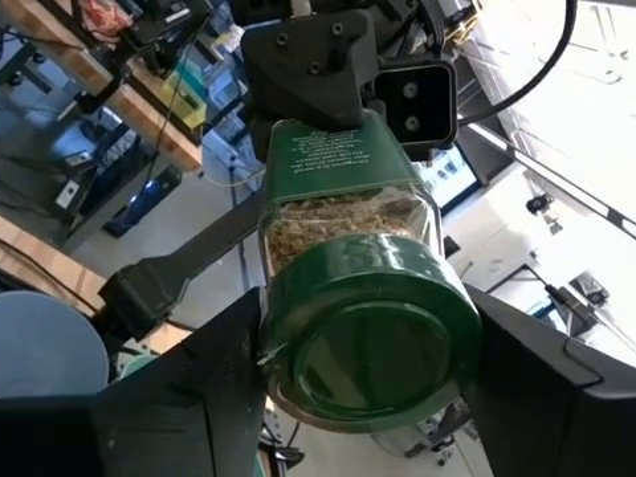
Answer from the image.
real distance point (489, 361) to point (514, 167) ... 5.34 meters.
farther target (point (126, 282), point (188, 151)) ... Point (188, 151).
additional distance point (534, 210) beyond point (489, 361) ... 4.62 meters.
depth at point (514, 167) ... 4.87 meters.
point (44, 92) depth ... 2.48 meters.
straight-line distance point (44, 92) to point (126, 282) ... 2.54 meters.
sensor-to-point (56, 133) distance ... 2.35 meters.
